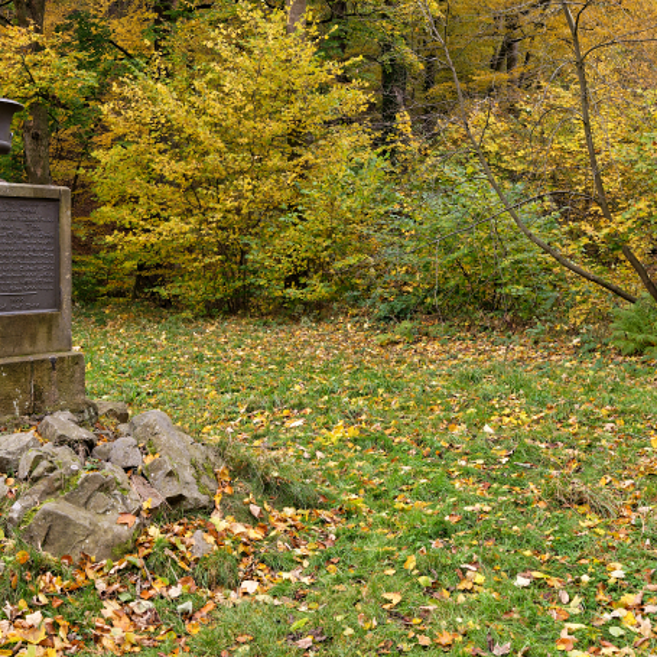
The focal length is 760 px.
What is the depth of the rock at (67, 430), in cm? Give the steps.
Opposite edges: (46, 415), (91, 449)
Physical size ≈ 35.5 cm
Size in pixels = √((91 − 46)² + (449 − 415)²) = 56 px
Depth = focal length × physical size / size in pixels = 760 × 35.5 / 56 = 481.8 cm
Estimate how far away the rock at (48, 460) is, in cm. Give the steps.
Opposite edges: (17, 470), (80, 460)
Physical size ≈ 36.2 cm
Size in pixels = √((80 − 17)² + (470 − 460)²) = 64 px
Depth = focal length × physical size / size in pixels = 760 × 36.2 / 64 = 429.9 cm
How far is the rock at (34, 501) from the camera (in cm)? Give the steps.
Opposite edges: (5, 521), (64, 475)
Physical size ≈ 40.2 cm
Size in pixels = √((64 − 5)² + (521 − 475)²) = 75 px
Depth = focal length × physical size / size in pixels = 760 × 40.2 / 75 = 407.4 cm
